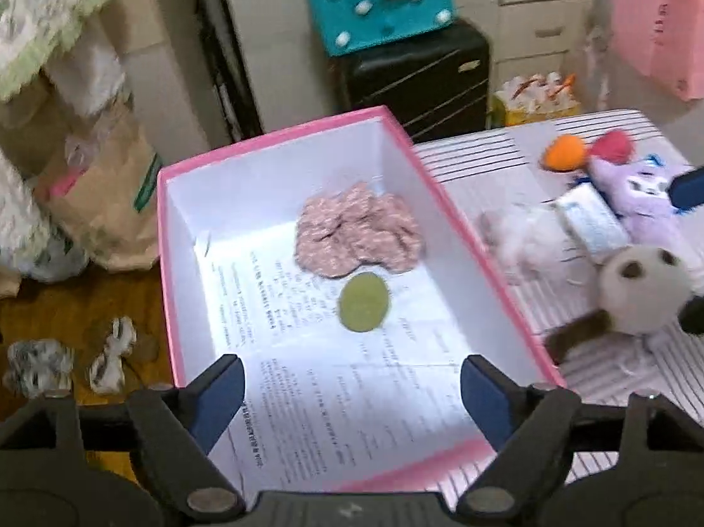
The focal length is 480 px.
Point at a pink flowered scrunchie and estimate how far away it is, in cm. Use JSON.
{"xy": [358, 229], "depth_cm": 41.1}
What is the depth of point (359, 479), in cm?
31.0
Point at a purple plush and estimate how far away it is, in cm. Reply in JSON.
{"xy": [638, 192], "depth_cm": 39.4}
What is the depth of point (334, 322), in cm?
39.6
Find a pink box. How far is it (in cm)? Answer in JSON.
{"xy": [441, 203], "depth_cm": 33.4}
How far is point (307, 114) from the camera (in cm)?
123.2
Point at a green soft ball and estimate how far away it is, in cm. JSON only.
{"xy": [363, 301], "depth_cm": 39.1}
